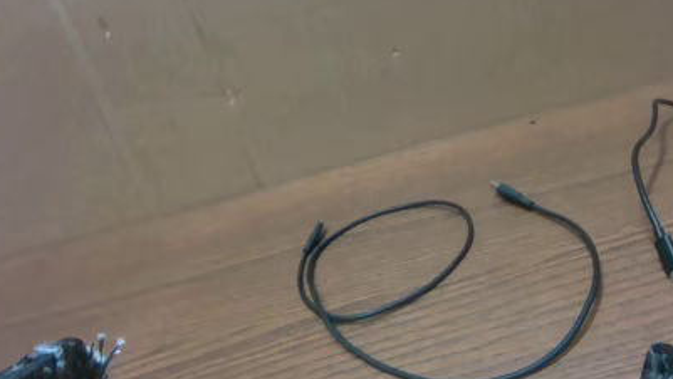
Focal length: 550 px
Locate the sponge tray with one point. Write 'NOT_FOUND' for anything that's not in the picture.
NOT_FOUND
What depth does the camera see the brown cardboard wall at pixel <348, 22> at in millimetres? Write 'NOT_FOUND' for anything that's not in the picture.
From the viewpoint of this photo, the brown cardboard wall at pixel <348, 22> is 574 mm away.
